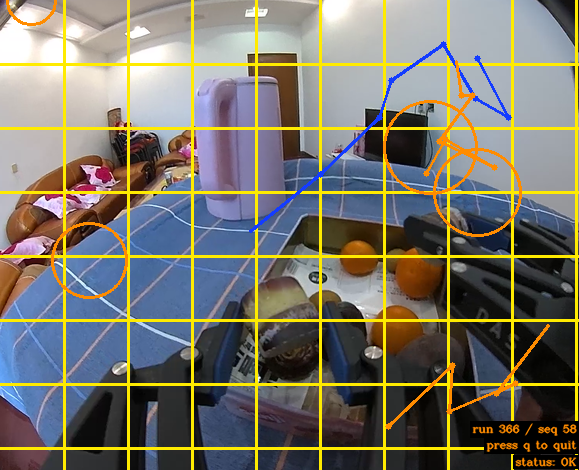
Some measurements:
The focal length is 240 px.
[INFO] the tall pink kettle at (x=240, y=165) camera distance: 315 mm
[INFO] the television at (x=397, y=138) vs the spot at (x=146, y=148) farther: the spot at (x=146, y=148)
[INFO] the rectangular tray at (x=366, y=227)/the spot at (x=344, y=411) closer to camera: the spot at (x=344, y=411)
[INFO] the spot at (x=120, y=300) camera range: 188 mm
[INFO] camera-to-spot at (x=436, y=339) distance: 109 mm
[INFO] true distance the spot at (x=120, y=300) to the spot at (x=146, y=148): 3796 mm
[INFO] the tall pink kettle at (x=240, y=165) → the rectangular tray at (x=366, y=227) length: 188 mm
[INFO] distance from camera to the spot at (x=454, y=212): 123 mm
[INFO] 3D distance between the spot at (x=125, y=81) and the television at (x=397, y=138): 4307 mm
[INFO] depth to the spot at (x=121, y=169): 2641 mm
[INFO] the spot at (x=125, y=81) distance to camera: 2745 mm
